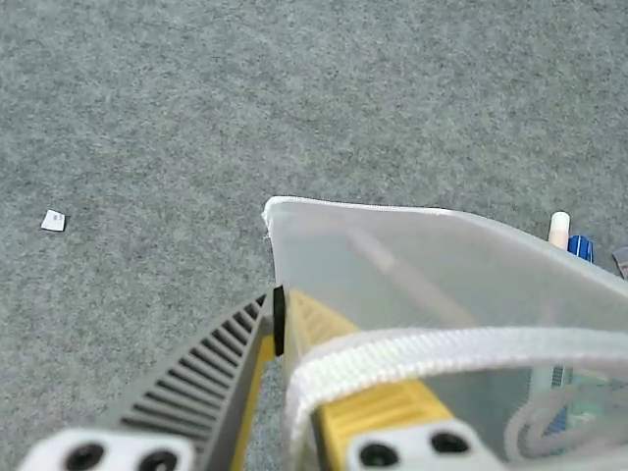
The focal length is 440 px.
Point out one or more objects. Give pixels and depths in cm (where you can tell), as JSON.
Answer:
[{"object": "small white scrap", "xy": [54, 221], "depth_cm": 29.0}, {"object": "pouch", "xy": [412, 276]}]

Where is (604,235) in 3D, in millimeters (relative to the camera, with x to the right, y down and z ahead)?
(194, -1, 295)

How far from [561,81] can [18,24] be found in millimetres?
412

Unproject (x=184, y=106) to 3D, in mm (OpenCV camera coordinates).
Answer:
(-91, -94, 316)

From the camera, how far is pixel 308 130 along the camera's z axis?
12.33 inches

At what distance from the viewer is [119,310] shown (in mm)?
276

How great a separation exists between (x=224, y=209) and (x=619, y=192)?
0.885ft

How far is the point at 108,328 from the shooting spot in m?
0.27

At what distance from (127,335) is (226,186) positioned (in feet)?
0.37

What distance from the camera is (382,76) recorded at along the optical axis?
1.080 feet

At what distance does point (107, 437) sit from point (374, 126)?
0.28 meters

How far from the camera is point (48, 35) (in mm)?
333

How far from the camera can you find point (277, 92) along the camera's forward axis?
32.1 cm

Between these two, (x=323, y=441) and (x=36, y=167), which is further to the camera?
(x=36, y=167)

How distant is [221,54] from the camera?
32.9 cm

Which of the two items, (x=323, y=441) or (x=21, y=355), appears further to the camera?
(x=21, y=355)

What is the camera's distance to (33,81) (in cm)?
32.1
